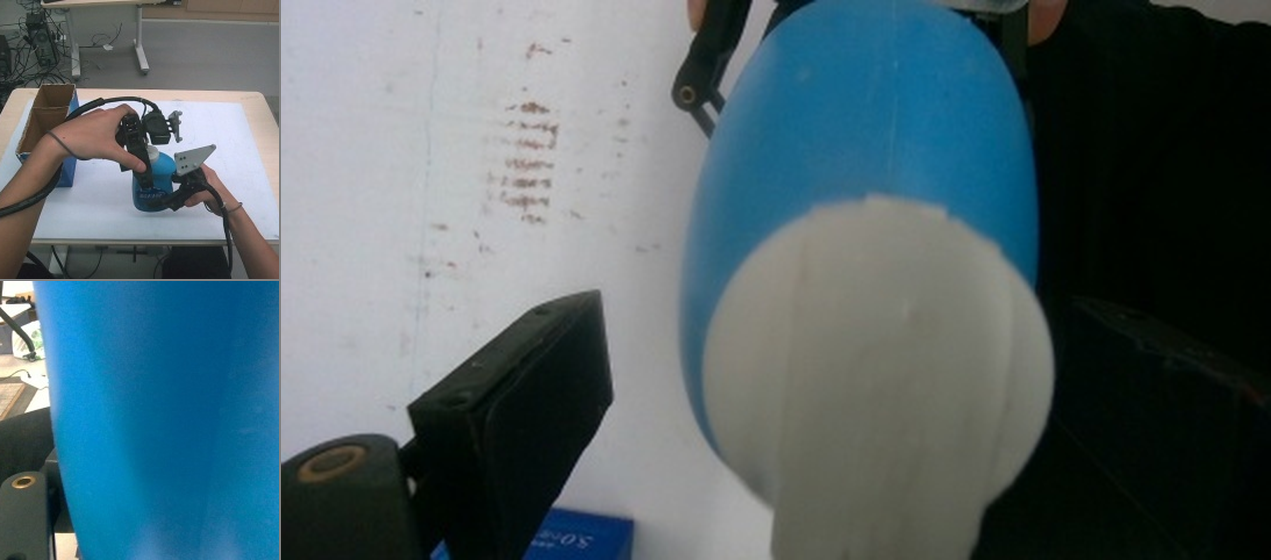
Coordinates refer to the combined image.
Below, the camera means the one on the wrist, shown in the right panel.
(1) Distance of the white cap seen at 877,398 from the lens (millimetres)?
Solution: The distance from the camera to the white cap seen at 877,398 is 60 mm.
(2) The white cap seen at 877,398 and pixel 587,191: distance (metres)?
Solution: The actual distance between the white cap seen at 877,398 and pixel 587,191 is close to 0.290 m.
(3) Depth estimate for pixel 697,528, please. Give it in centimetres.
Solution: Seen from the camera, pixel 697,528 lies at a depth of 34.1 cm.
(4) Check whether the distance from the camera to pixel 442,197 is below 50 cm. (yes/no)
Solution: yes
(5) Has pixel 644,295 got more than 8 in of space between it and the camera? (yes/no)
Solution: yes
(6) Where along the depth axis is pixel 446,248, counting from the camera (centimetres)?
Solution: The distance from the camera to pixel 446,248 is 31.7 cm.
